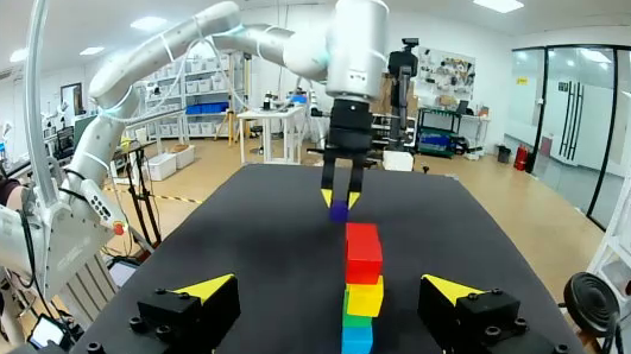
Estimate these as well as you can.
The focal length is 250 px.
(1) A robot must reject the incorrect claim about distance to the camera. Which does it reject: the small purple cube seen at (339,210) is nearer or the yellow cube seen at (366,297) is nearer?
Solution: The small purple cube is nearer
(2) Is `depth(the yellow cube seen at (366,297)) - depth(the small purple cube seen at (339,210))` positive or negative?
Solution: Negative
